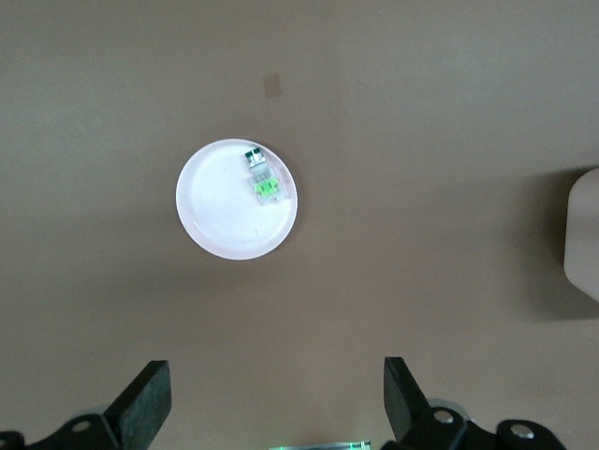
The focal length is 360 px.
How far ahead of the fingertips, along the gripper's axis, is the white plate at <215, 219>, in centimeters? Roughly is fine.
Around 42 cm to go.
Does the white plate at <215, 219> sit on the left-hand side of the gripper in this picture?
yep
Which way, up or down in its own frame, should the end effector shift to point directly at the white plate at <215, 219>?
Shift up.
